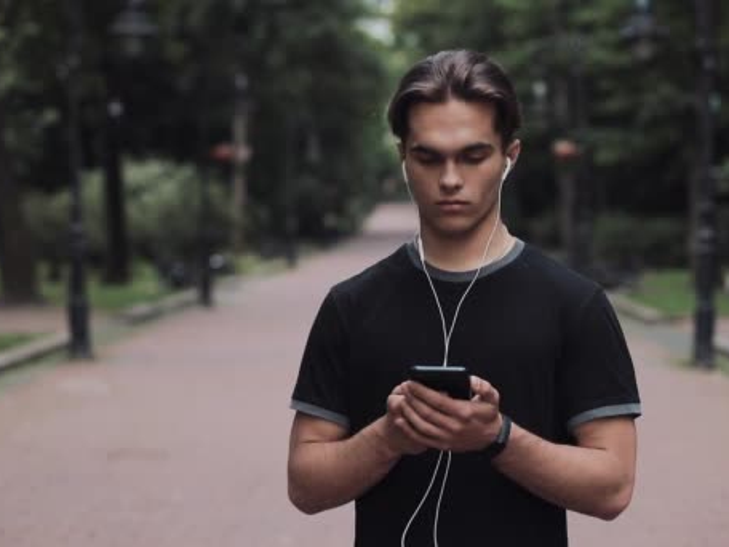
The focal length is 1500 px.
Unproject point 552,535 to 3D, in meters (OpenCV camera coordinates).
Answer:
(0.35, 0.48, 2.76)

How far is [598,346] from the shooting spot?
106 inches

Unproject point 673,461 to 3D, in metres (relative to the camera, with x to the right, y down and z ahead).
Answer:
(2.05, 1.24, 9.95)

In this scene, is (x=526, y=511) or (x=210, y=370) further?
(x=210, y=370)

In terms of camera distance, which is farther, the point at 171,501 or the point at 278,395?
the point at 278,395

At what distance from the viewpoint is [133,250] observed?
43167mm

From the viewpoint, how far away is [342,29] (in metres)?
51.0

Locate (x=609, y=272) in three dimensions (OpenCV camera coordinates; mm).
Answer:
(5175, -17, 31662)

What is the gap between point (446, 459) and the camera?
106 inches

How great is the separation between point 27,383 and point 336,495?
12.8 m

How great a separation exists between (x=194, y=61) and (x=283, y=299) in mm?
9635

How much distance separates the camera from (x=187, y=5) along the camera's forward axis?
3661 centimetres

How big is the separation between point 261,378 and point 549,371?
508 inches

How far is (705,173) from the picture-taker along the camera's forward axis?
1725 centimetres

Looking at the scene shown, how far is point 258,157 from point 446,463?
2182 inches

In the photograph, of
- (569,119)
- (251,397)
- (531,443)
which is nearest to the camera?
(531,443)

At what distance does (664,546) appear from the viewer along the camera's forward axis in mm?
7387

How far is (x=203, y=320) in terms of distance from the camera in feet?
80.9

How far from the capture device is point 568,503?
8.63 ft

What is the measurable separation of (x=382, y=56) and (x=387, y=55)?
15.2 feet

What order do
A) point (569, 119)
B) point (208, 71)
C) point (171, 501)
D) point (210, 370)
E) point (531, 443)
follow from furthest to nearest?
point (569, 119), point (208, 71), point (210, 370), point (171, 501), point (531, 443)

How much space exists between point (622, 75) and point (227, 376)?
25.2m
